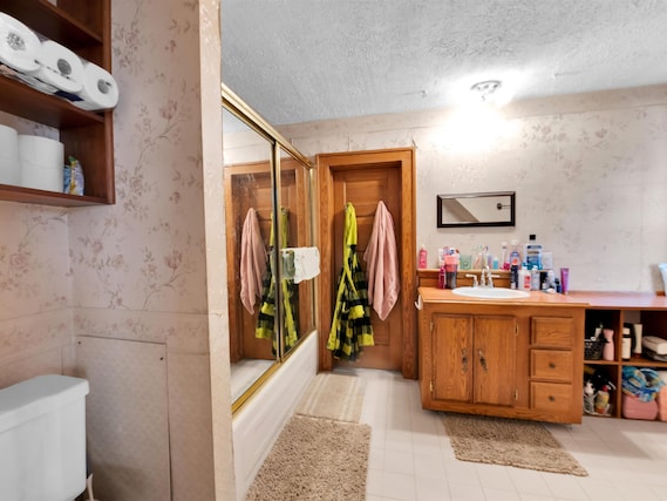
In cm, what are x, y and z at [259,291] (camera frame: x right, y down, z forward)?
(-47, 26, 182)

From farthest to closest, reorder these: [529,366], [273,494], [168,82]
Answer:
[529,366] > [273,494] > [168,82]

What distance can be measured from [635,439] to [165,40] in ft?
9.87

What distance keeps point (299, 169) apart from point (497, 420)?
233 cm

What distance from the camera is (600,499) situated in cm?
132

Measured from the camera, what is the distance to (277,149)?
2.01 metres

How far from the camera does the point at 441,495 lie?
1.35 metres

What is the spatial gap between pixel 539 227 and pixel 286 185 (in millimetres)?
1987

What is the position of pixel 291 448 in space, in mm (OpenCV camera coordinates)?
(-241, 1131, 1621)

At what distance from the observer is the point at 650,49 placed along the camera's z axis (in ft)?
5.37

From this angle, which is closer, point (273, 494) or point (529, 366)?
point (273, 494)

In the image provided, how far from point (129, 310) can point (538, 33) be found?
2.23m

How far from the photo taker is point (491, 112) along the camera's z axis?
2.26 m

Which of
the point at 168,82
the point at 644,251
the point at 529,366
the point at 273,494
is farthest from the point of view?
the point at 644,251

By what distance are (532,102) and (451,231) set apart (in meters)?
1.13

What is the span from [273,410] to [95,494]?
0.84 metres

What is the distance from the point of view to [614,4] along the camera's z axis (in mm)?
1294

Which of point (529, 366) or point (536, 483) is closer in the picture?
point (536, 483)

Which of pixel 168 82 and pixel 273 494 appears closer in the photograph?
pixel 168 82

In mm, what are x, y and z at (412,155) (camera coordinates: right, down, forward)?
(657, -794, 2389)

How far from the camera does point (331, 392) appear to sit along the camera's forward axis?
7.37 feet

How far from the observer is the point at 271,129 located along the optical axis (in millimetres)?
1858

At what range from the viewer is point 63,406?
778 millimetres
